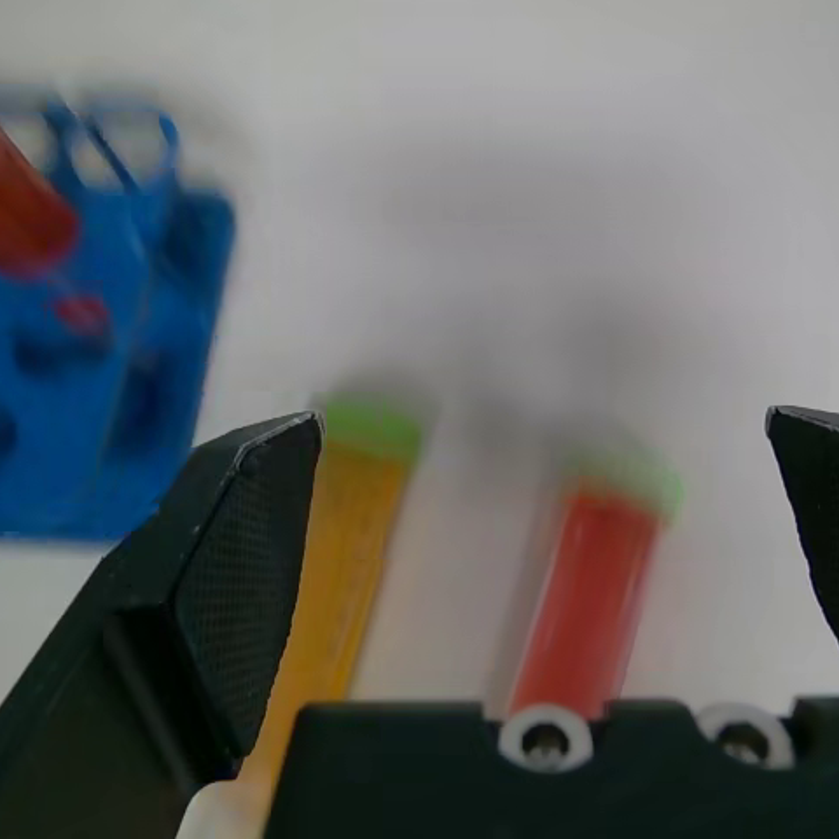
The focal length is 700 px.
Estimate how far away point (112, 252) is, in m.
0.187
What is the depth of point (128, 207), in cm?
19.0
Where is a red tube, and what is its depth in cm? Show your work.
Position in the image: (586, 624)
Endpoints: (542, 596), (636, 622)
Size in the image = sqrt((636 - 542)^2 + (622 - 596)^2) = 98 px
Actual size: about 2.5 cm
Distance from the camera = focal length * actual size / size in the image = 700 * 2.5 / 98 = 17.9 cm
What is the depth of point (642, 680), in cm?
18.7
